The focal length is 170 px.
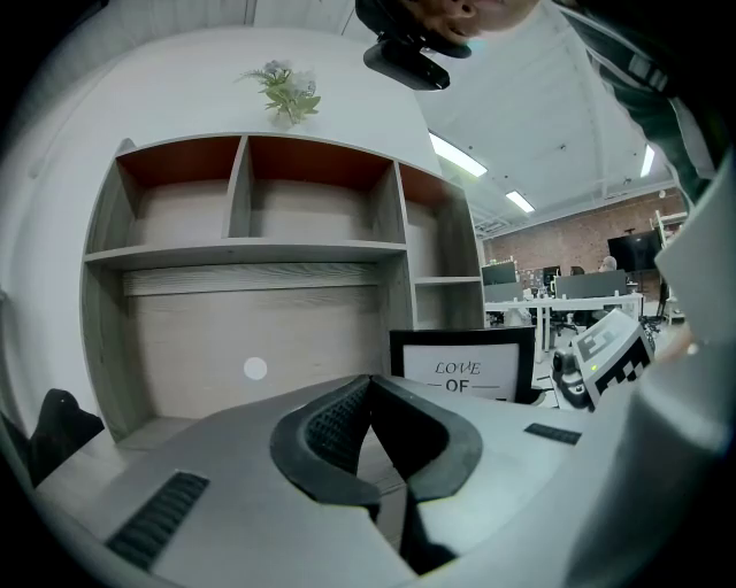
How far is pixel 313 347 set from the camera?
1.336 feet

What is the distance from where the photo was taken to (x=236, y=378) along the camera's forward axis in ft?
1.07

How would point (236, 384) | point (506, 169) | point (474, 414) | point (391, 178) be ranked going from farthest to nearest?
1. point (506, 169)
2. point (391, 178)
3. point (236, 384)
4. point (474, 414)

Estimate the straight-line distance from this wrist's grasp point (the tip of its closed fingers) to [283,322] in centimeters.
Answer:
34.8

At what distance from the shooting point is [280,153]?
1.098 feet

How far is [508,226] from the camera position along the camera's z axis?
4897 mm

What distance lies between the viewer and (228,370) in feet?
1.05

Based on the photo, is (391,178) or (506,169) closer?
(391,178)

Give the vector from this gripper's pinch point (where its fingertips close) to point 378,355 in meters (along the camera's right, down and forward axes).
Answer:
(0.017, 0.125, 0.365)

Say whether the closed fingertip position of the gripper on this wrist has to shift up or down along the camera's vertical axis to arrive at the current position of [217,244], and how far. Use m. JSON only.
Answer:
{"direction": "up", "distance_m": 0.137}

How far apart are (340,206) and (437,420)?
553 millimetres

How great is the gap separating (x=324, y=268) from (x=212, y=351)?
0.34 m

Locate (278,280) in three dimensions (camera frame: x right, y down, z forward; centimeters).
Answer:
(-21.6, -2.8, 38.4)

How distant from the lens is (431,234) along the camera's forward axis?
2.103 feet

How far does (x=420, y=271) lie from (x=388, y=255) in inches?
9.26

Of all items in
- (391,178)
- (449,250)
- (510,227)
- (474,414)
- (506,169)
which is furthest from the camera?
(510,227)

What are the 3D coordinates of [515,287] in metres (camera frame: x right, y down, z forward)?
(2.449, -0.085, 2.421)

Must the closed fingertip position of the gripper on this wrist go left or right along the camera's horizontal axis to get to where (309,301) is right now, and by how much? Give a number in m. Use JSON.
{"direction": "left", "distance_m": 0.155}

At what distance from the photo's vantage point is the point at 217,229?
351 millimetres

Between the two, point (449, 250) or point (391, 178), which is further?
point (449, 250)

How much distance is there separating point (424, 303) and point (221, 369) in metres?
0.61

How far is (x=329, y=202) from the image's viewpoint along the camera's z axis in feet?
1.57

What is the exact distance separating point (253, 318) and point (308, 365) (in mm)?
174

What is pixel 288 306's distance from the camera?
15.41 inches

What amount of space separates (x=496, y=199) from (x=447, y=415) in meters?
5.63

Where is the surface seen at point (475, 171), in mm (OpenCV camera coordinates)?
(1734, -1997, 2256)
